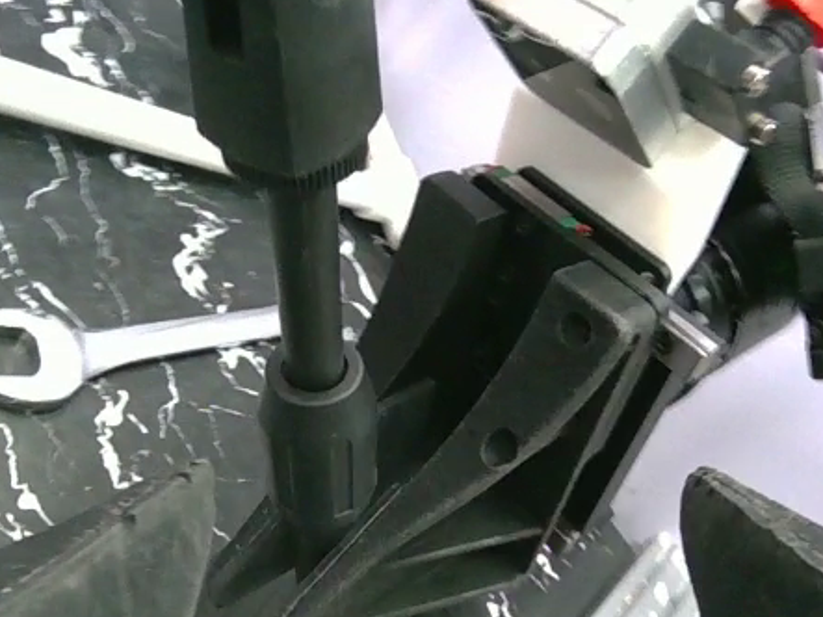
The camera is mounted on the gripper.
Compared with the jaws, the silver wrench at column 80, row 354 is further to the left in the image.
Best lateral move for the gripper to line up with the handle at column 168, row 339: left.
